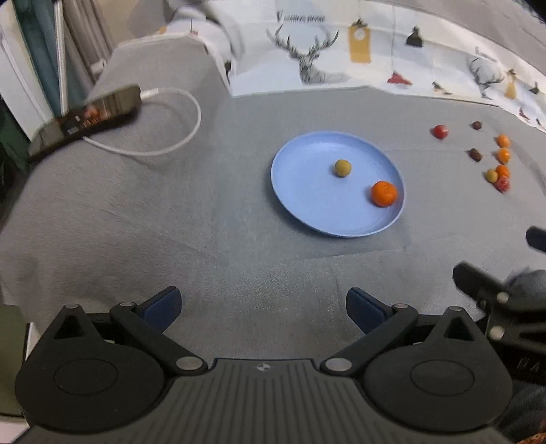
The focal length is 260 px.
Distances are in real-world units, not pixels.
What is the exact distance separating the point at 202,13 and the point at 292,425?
722 millimetres

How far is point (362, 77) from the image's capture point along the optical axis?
534 mm

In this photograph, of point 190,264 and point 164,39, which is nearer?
point 190,264

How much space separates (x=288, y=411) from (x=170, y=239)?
0.225 meters

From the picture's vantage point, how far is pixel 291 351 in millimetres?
255

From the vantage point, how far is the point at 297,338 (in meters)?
0.262

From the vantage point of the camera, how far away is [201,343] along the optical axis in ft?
0.772

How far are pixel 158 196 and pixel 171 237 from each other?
0.045m

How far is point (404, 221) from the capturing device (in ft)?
1.074

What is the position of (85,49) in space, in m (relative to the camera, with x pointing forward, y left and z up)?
(0.489, 0.566, 0.562)

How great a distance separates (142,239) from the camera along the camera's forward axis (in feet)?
0.708

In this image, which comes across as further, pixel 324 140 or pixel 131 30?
pixel 131 30

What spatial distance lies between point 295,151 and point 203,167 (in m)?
0.145

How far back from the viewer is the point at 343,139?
1.291 feet

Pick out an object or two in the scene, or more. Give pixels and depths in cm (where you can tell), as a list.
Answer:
- grey cloth (212, 239): 29.3 cm
- glossy tangerine (384, 194): 32.6 cm
- white cable (198, 118)
- red cherry tomato (440, 132): 41.1 cm
- shallow pale-blue plastic plate (300, 191): 35.5 cm

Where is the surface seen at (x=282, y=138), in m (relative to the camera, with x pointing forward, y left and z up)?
(0.425, -0.029, 0.157)

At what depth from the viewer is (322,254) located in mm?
310

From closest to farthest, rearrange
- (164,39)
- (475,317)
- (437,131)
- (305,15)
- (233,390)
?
(233,390) < (475,317) < (164,39) < (437,131) < (305,15)
